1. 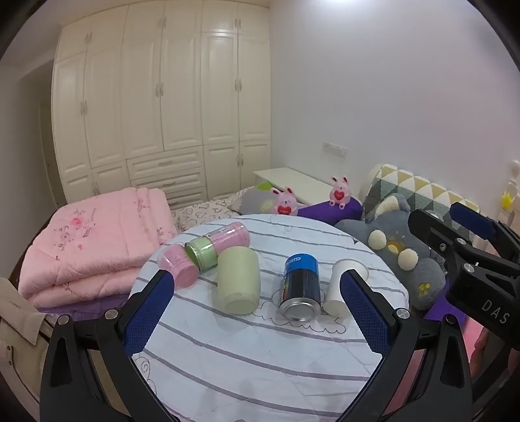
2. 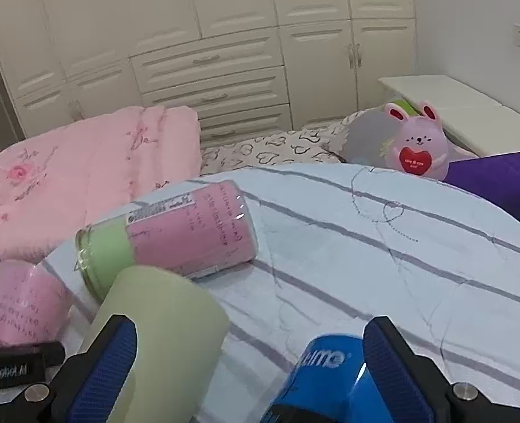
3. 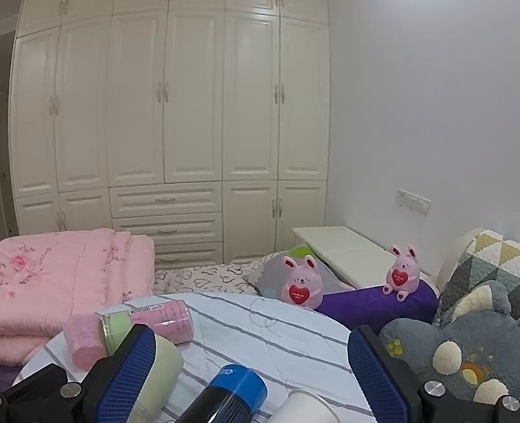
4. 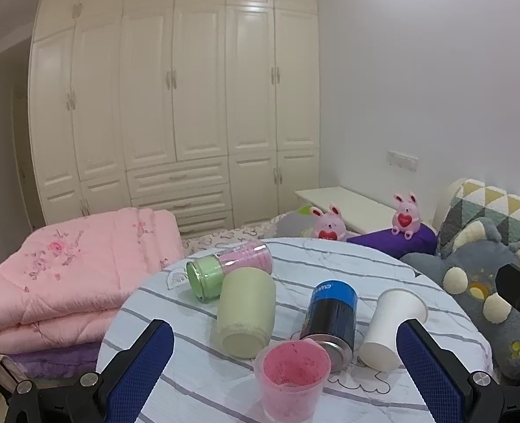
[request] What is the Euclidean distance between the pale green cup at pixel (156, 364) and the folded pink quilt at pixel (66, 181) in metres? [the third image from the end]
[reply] I get 0.897 m.
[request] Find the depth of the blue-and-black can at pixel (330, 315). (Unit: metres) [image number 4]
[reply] Approximately 0.270 m.
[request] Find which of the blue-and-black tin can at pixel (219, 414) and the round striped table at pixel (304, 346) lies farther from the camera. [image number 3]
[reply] The round striped table.
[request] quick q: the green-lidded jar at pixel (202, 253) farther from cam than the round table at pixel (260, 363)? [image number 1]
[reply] Yes.
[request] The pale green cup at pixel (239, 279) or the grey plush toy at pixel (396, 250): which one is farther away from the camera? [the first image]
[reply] The grey plush toy, I'd say.
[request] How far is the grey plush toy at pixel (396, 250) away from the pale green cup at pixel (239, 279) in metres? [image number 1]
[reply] Approximately 0.726 m.
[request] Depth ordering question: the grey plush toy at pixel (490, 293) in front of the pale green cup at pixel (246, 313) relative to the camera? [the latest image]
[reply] No.
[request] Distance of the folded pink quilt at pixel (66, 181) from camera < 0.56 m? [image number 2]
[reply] No.
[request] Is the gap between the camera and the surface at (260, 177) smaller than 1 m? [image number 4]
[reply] No.
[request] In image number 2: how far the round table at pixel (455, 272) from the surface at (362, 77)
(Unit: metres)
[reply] It's about 1.810 m.
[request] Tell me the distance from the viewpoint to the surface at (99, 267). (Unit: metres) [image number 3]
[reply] Roughly 1.061 m.
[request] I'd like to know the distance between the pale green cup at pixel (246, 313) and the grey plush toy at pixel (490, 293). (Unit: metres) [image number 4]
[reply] Close to 0.730 m.
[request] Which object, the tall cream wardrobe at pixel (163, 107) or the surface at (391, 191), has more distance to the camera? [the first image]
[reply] The tall cream wardrobe at pixel (163, 107).
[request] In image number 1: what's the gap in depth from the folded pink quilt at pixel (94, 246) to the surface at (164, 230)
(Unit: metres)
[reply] Estimated 0.319 m.
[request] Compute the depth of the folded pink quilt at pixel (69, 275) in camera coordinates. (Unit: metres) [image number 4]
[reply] 0.745 m.
